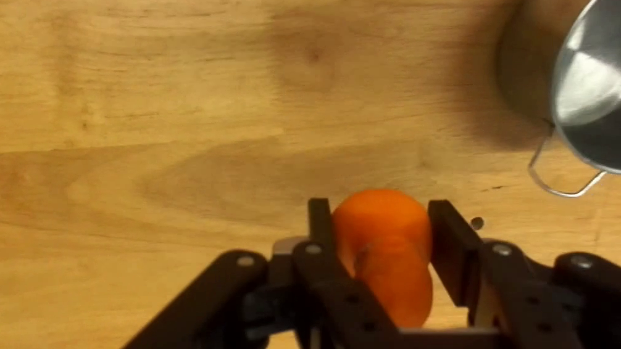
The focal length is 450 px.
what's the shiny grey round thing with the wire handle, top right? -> a metal cup
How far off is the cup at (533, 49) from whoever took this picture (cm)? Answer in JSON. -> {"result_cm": 21.4}
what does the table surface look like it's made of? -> It looks like wood.
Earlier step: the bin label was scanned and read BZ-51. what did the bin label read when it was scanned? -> BZ-51
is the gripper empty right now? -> No, there's an orange object between its fingers.
